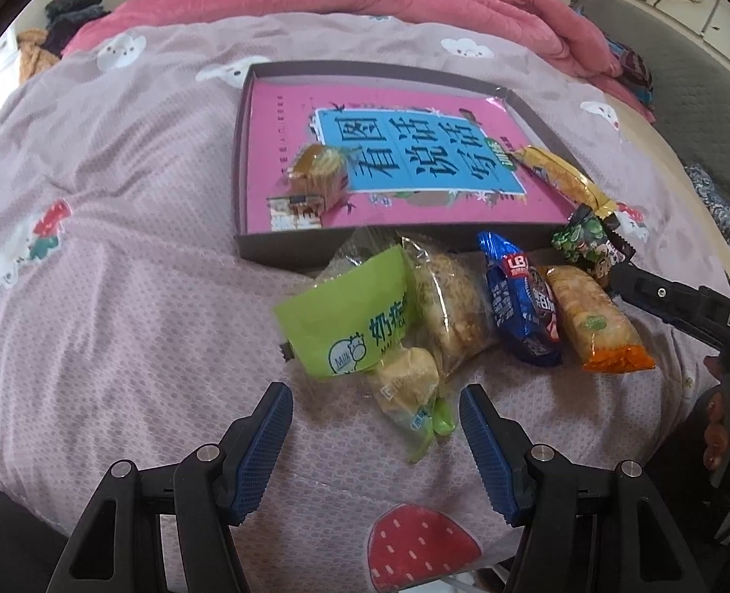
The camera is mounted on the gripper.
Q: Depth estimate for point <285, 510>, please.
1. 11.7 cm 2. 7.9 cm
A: 1
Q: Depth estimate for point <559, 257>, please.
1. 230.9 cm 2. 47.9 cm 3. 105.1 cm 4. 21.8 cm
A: 4
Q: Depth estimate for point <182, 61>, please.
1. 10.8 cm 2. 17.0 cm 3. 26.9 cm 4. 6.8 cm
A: 3
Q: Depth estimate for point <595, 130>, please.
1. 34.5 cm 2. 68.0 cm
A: 1
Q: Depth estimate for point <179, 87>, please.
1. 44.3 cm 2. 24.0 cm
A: 2
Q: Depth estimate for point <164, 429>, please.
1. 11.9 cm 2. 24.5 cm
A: 1
